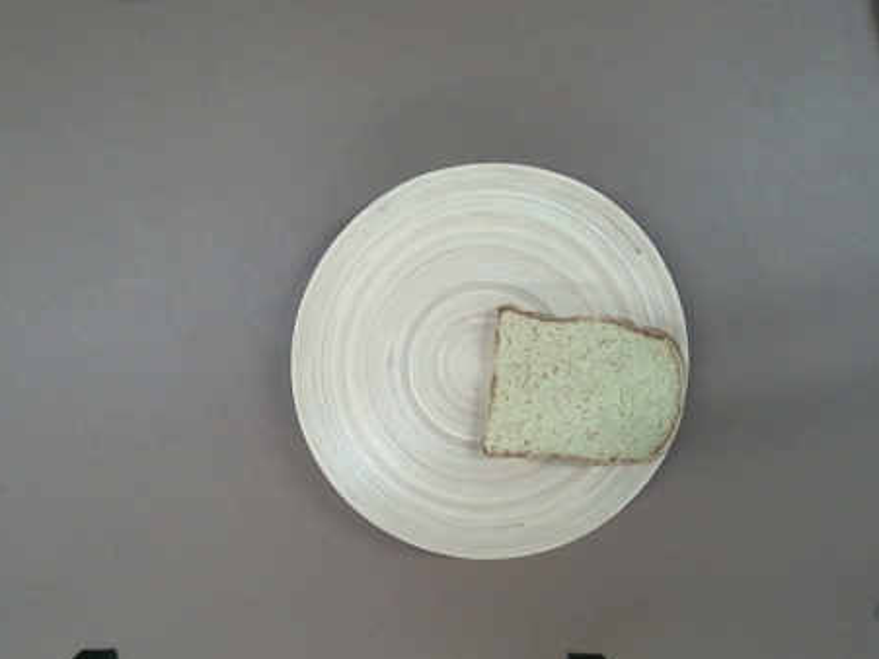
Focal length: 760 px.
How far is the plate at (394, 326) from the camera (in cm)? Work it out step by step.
Real size ≈ 30.3 cm
Edges: (435, 552), (537, 168)
Size in pixels = √((537 − 435)² + (552 − 168)²) = 397 px
Depth = focal length × real size ÷ size in pixels = 760 × 30.3 ÷ 397 = 58.0 cm
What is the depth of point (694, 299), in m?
0.601
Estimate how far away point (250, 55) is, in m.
0.585
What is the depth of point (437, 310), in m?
0.594
